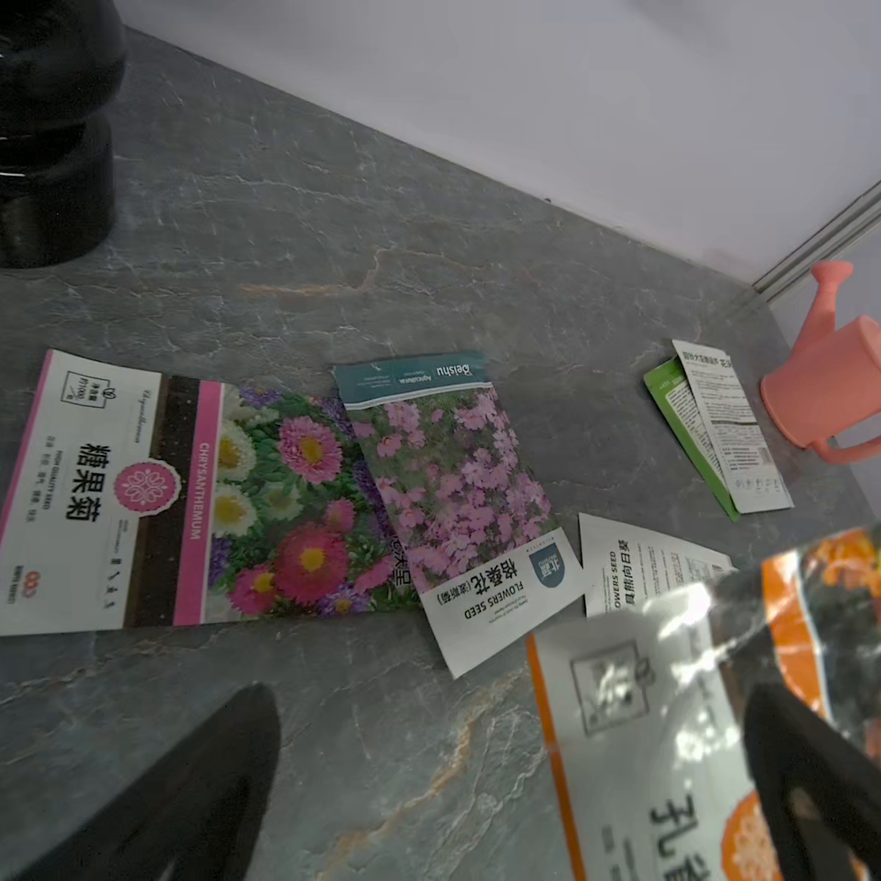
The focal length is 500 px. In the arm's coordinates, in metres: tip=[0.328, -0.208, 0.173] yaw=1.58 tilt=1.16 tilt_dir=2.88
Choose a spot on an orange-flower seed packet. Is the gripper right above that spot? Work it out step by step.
Orange-flower seed packet: pixel (857, 649)
Going straight down, the gripper lands at: (303, 765)
Error right in the image ≈ 0.080 m
Error up in the image ≈ 0.014 m
Image right, in the arm's axes = (cos(yaw), sin(yaw)) = (cos(1.58), sin(1.58)) = (-0.009, 1.000)
Image up, in the arm's axes = (-sin(yaw), cos(yaw)) = (-1.000, -0.009)
Move = error right × image right + error up × image up = 0.080 × (-0.009, 1.000) + 0.014 × (-1.000, -0.009) = (-0.015, 0.080) m
Goal = tip + move = (0.328, -0.208) + (-0.015, 0.080) = (0.313, -0.128) m
Length of the move = √((-0.015)² + 0.080²) = 0.081 m
Lined up (within 0.02 m)? 0.081 ≥ 0.02, so no
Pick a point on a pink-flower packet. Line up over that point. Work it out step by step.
Pink-flower packet: pixel (454, 489)
Going straight down, the gripper lands at: (303, 765)
Error right in the image ≈ 0.058 m
Error up in the image ≈ 0.135 m
Image right, in the arm's axes = (cos(yaw), sin(yaw)) = (cos(1.58), sin(1.58)) = (-0.009, 1.000)
Image up, in the arm's axes = (-sin(yaw), cos(yaw)) = (-1.000, -0.009)
Move = error right × image right + error up × image up = 0.058 × (-0.009, 1.000) + 0.135 × (-1.000, -0.009) = (-0.136, 0.057) m
Goal = tip + move = (0.328, -0.208) + (-0.136, 0.057) = (0.192, -0.151) m
Length of the move = √((-0.136)² + 0.057²) = 0.147 m
Lined up before the move (within 0.02 m)? 0.147 ≥ 0.02, so no
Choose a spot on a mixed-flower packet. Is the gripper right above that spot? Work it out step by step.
Mixed-flower packet: pixel (172, 495)
Going straight down, the gripper lands at: (303, 765)
Error right in the image ≈ -0.079 m
Error up in the image ≈ 0.094 m
Image right, in the arm's axes = (cos(yaw), sin(yaw)) = (cos(1.58), sin(1.58)) = (-0.009, 1.000)
Image up, in the arm's axes = (-sin(yaw), cos(yaw)) = (-1.000, -0.009)
Move = error right × image right + error up × image up = -0.079 × (-0.009, 1.000) + 0.094 × (-1.000, -0.009) = (-0.093, -0.080) m
Goal = tip + move = (0.328, -0.208) + (-0.093, -0.080) = (0.235, -0.288) m
Length of the move = √((-0.093)² + (-0.080)²) = 0.123 m
Lined up (within 0.02 m)? 0.123 ≥ 0.02, so no
